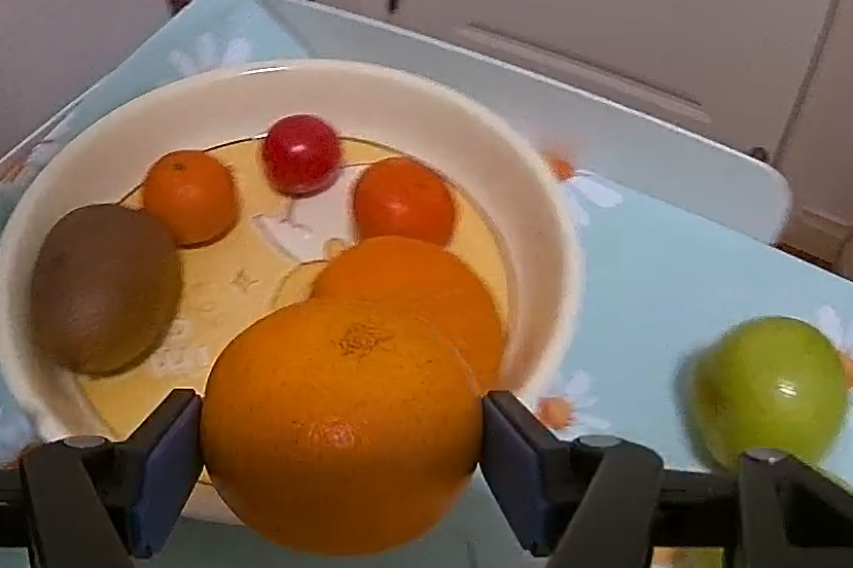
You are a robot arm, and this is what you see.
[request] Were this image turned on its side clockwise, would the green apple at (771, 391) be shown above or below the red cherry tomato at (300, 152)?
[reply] below
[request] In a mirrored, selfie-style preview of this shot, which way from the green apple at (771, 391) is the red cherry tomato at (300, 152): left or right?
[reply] right
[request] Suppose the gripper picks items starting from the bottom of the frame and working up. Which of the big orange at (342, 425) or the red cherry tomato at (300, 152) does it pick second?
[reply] the red cherry tomato
